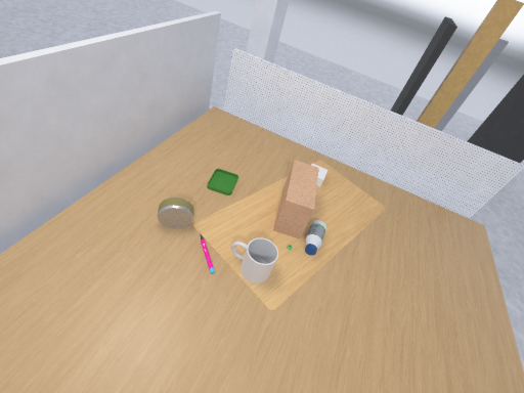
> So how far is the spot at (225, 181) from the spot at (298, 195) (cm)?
26.1
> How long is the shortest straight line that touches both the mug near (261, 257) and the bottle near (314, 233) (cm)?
10.6
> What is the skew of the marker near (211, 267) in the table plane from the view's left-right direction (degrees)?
67
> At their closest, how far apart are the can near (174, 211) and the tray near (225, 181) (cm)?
13.3
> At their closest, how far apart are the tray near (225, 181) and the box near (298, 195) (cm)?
14.5
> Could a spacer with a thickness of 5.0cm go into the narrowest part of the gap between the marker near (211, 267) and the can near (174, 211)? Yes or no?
No
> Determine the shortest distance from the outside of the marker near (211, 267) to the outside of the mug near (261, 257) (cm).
5.2
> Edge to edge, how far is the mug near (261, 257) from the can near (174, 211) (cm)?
11.9
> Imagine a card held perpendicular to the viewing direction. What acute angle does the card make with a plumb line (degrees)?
42
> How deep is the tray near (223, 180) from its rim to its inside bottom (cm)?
0.9
